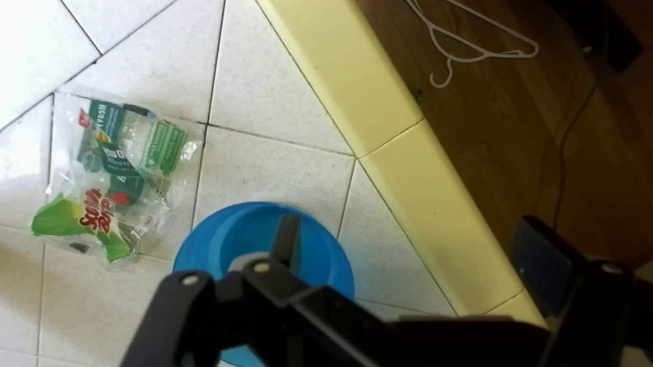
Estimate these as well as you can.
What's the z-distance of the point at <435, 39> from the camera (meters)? ~1.102 m
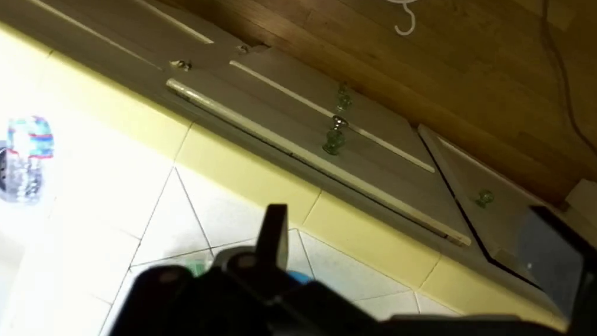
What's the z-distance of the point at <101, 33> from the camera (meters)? ~0.562 m
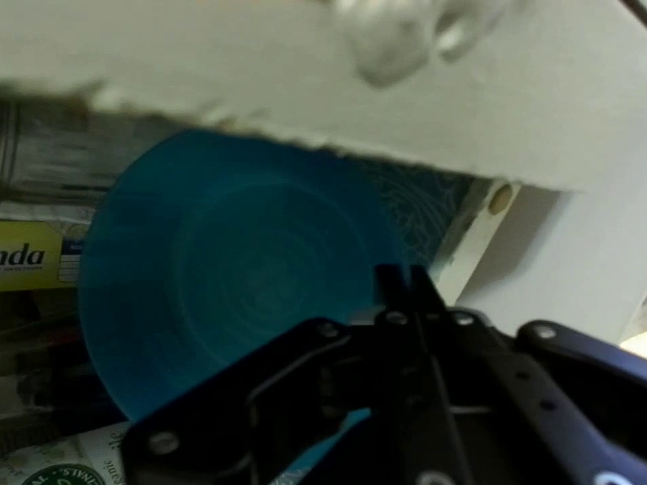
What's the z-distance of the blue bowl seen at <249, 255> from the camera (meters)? ~0.199 m
